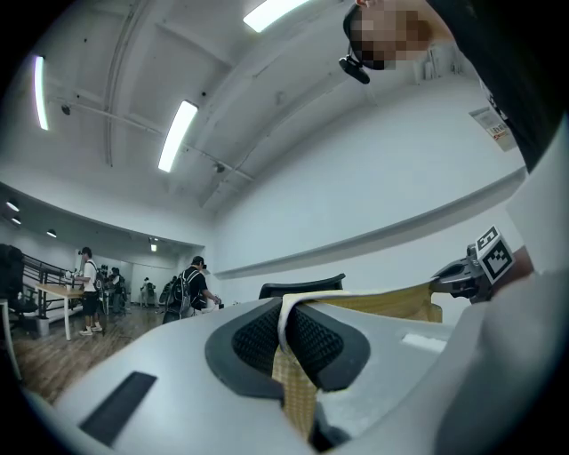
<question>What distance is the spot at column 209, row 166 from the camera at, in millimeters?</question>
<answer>2285 millimeters.</answer>
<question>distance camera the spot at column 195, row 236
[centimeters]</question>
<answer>It's roughly 284.4 centimeters from the lens.</answer>
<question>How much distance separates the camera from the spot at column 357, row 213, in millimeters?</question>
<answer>The spot at column 357, row 213 sits about 1137 millimeters away.</answer>
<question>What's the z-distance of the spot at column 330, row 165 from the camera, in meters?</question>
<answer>Estimated at 1.424 meters.</answer>
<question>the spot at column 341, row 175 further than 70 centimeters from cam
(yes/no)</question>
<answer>Yes</answer>
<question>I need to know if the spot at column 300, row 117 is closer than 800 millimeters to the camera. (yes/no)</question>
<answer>No</answer>
